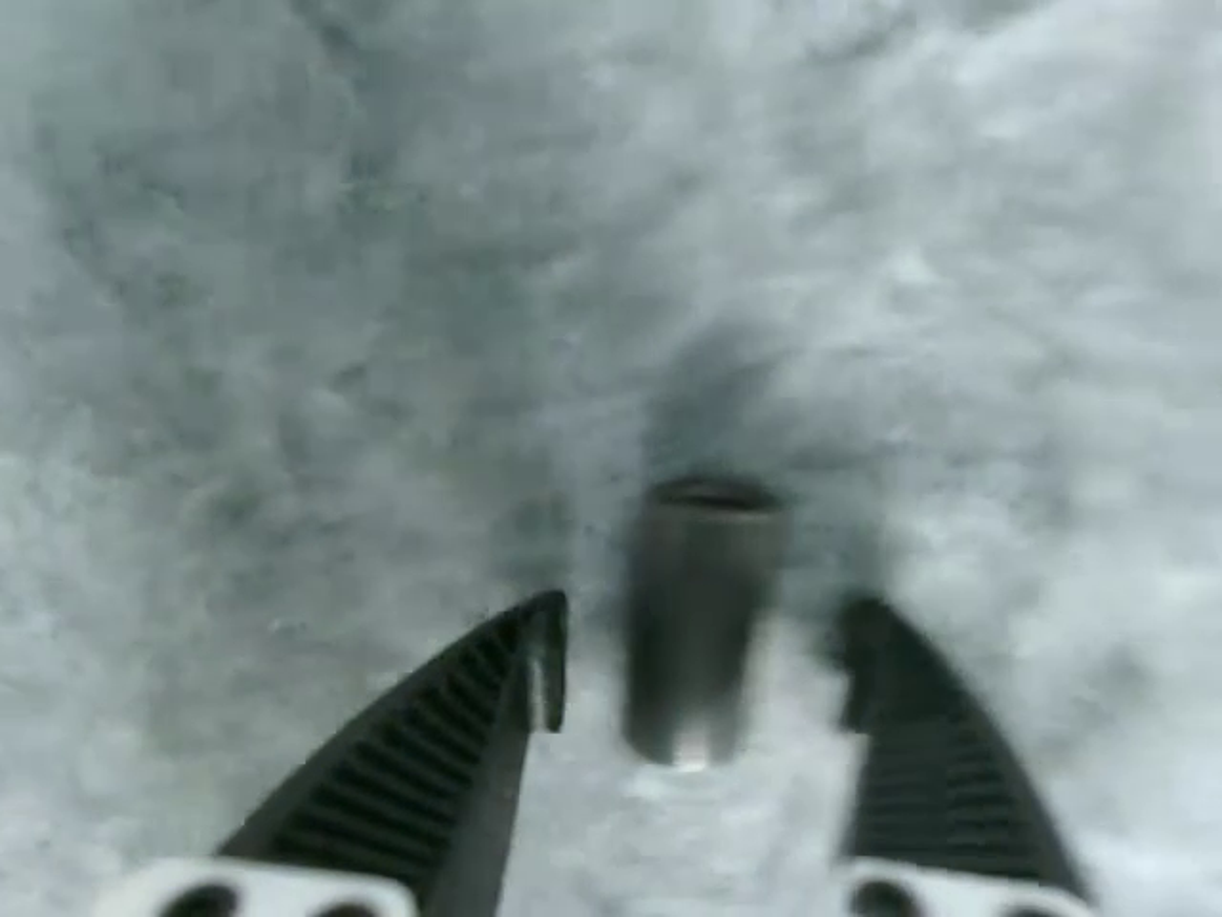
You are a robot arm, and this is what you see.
Determine whether the dark tube-shaped sleeve is wider than 1.7 inches. Yes or no? -> No
